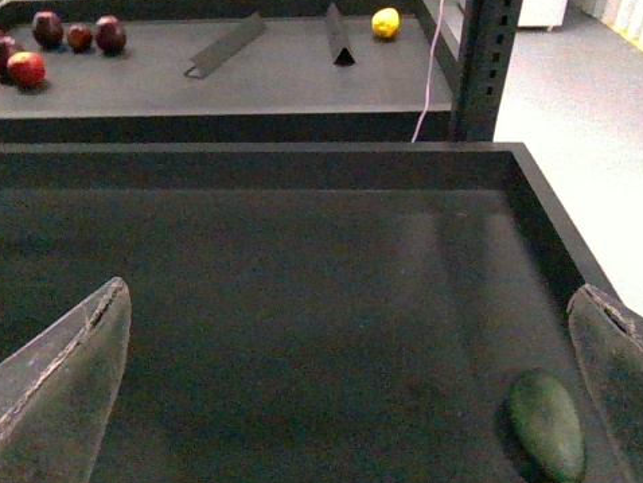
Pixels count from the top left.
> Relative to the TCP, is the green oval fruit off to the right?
yes
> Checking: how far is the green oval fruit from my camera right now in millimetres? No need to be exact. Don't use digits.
four hundred forty-one millimetres
